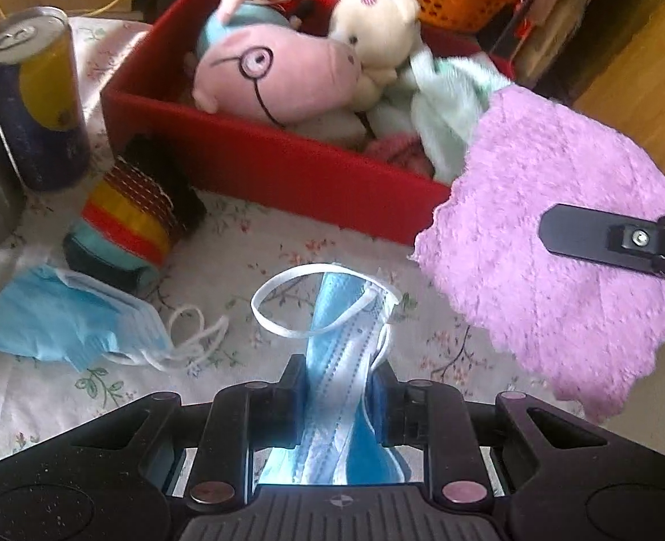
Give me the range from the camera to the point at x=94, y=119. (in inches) 10.7 in
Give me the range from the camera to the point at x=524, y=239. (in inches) 5.7 in
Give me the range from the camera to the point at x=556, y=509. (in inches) 2.1 in
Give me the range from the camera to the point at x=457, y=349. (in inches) 10.9 in
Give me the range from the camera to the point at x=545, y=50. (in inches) 24.3 in
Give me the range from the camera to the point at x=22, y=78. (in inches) 6.1 in
